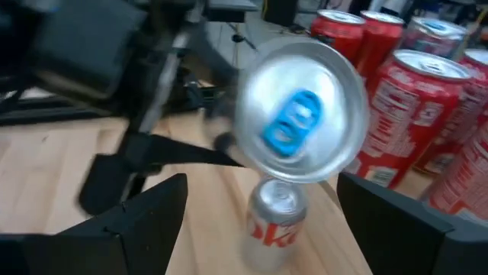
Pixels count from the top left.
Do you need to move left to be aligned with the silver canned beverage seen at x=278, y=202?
No.
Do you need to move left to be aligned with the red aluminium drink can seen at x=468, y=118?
No.
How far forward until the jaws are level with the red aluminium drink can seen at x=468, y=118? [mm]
124mm.
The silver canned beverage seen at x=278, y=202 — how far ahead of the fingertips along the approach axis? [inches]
4.8in.
